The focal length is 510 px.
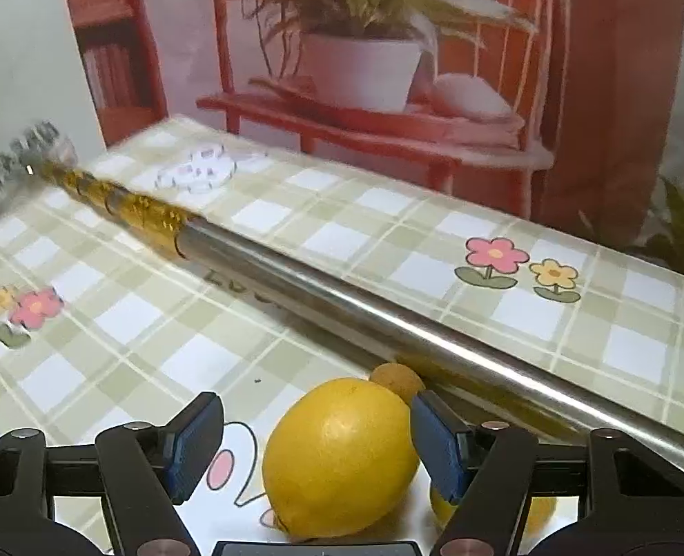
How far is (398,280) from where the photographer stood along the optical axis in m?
0.333

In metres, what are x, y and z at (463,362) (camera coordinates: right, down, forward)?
(0.058, 0.041, 0.241)

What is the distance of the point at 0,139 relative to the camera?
4.126 ft

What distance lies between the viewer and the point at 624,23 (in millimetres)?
404

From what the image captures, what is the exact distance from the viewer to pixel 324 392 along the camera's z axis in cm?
20.1

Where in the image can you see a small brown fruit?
(397, 378)

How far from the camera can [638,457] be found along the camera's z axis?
8.2cm

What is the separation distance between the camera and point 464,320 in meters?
0.301

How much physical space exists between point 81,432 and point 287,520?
14.1 cm

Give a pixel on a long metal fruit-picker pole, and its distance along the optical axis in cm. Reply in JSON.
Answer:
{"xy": [410, 323], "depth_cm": 26.1}

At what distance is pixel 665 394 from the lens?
0.798 feet

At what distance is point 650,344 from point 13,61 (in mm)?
1537

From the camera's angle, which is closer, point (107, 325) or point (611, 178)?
point (107, 325)

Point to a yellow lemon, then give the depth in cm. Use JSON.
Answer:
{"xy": [341, 465], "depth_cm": 18.0}

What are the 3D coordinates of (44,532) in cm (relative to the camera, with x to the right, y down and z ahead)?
(-4.2, 3.6, 5.8)

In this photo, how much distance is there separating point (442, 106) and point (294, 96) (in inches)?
8.07

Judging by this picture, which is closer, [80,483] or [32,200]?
[80,483]

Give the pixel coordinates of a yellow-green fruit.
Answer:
[541,510]

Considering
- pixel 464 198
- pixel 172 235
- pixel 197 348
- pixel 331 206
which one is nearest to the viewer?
pixel 197 348

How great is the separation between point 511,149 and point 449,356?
0.389 meters

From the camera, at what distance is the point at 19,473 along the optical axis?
7.1 cm
